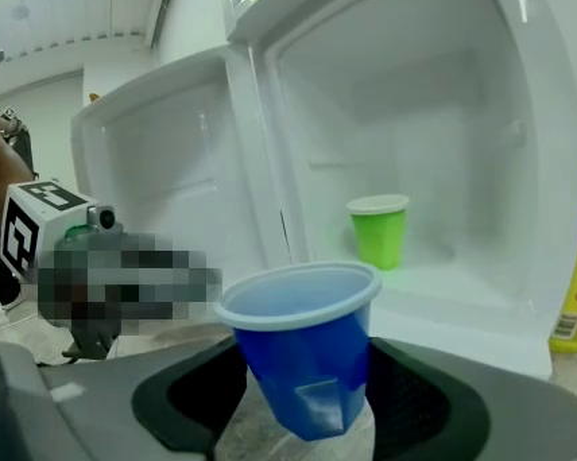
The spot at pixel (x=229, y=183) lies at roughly 280 mm from the camera.
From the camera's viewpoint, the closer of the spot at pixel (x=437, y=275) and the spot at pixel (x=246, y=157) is the spot at pixel (x=437, y=275).
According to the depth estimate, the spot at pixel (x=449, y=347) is 127 mm from the camera.
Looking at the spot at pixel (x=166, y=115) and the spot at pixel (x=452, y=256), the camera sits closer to the spot at pixel (x=452, y=256).
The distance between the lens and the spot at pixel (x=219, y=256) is 304 mm.
